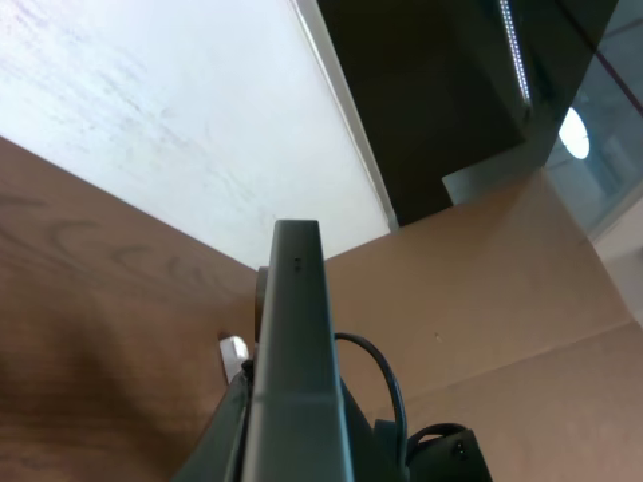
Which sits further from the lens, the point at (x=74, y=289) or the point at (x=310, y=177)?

point at (x=310, y=177)

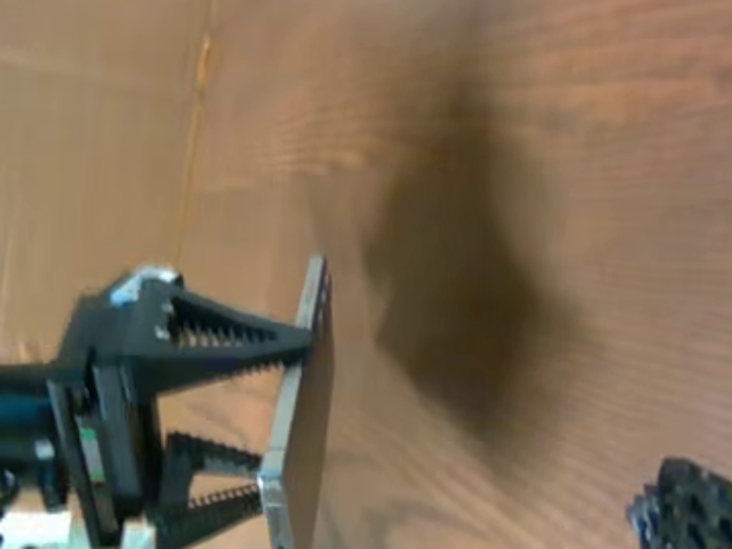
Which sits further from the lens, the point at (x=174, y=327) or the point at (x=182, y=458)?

point at (x=182, y=458)

